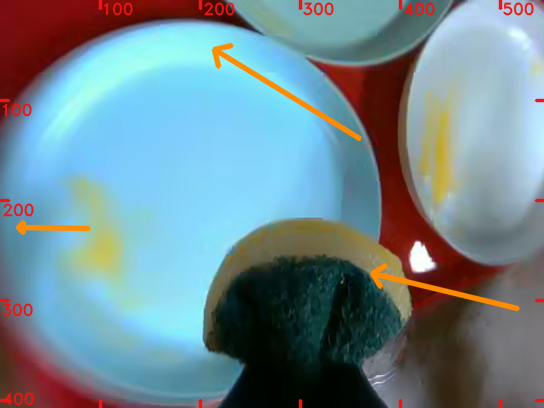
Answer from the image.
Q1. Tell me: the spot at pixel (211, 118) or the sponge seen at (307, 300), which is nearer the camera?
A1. The sponge seen at (307, 300).

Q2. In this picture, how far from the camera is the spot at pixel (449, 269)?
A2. 26.3 centimetres.

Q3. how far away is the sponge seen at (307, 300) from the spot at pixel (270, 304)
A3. 0.8 centimetres.

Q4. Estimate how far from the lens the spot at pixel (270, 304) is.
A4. 8.0 centimetres.

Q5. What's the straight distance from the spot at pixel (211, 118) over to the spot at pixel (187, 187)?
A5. 4.0 centimetres.

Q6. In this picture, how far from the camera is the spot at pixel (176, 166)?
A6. 20.0 centimetres.

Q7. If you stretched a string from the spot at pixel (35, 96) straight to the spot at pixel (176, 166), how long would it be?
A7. 6.8 centimetres.

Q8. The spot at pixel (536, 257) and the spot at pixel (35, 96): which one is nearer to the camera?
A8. The spot at pixel (35, 96).

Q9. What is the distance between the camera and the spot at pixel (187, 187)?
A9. 20.3 centimetres.

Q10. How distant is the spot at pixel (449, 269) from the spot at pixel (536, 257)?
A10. 10.3 centimetres.

